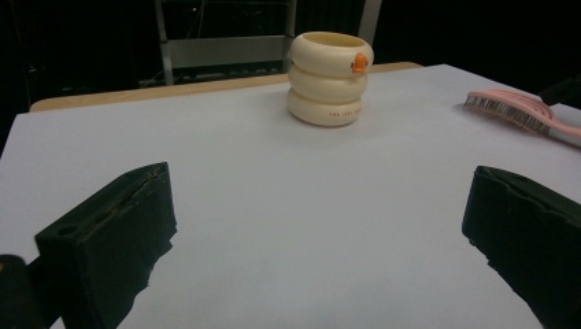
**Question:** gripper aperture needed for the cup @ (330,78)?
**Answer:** 0.097 m

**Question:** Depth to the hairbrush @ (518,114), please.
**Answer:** 0.417 m

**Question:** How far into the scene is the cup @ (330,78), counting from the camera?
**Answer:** 0.349 m

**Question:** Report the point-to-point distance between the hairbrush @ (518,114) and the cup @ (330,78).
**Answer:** 0.285 m

